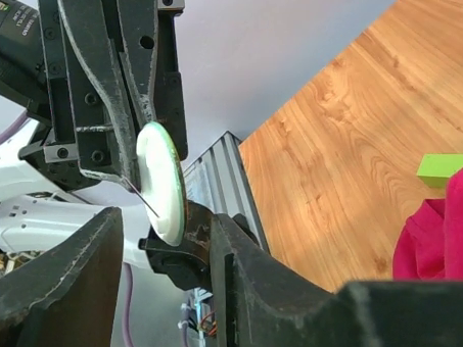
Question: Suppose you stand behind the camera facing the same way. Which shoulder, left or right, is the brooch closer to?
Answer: left

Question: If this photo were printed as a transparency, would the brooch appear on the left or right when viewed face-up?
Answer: left

